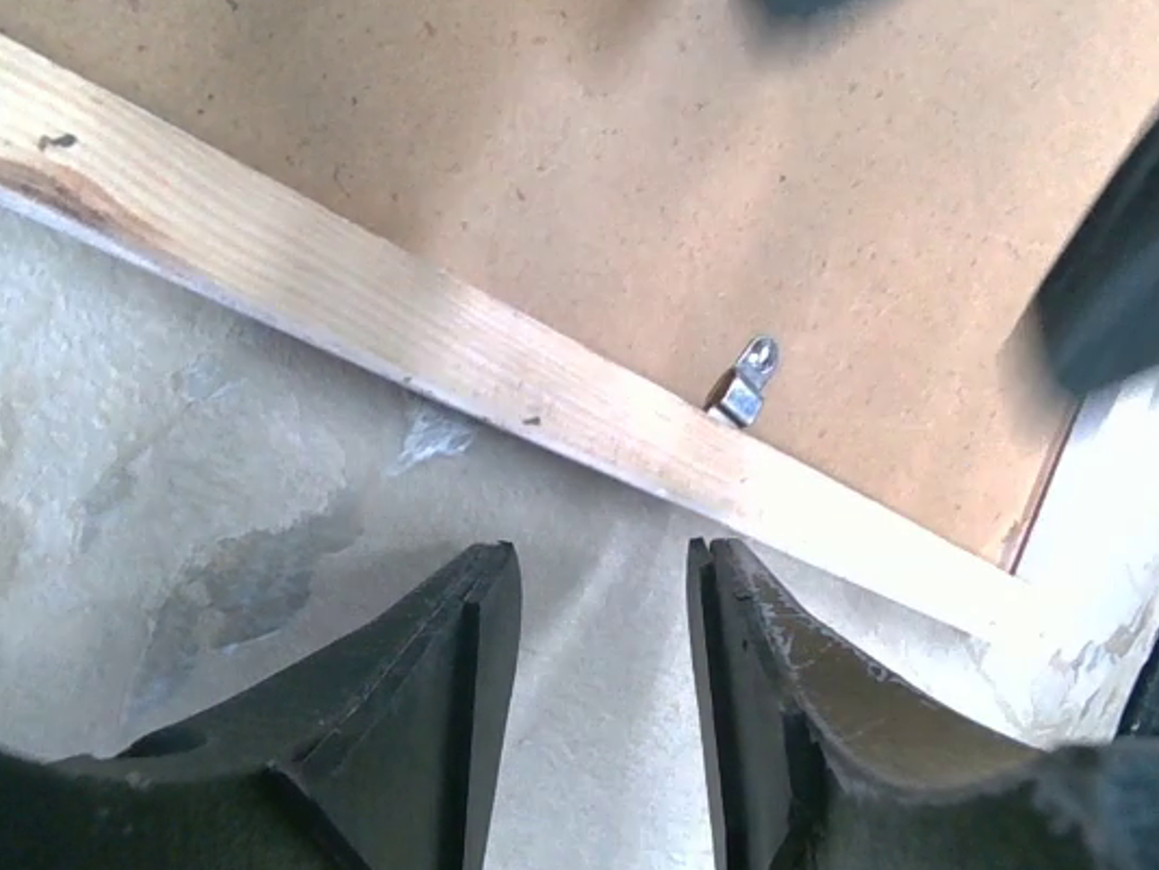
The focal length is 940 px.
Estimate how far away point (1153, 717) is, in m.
0.293
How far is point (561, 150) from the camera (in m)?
0.136
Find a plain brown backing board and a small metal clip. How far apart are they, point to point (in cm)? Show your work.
Plain brown backing board: at (459, 48), depth ≈ 12.5 cm
Small metal clip: at (732, 406), depth ≈ 16.2 cm
Gap across the image ≈ 6.2 cm
Depth gap = 16.2 - 12.5 = 3.7 cm
Total distance = √(gap across the image² + depth gap²) = √(6.2² + 3.7²) = 7.2 cm
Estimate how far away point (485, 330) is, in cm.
12.7
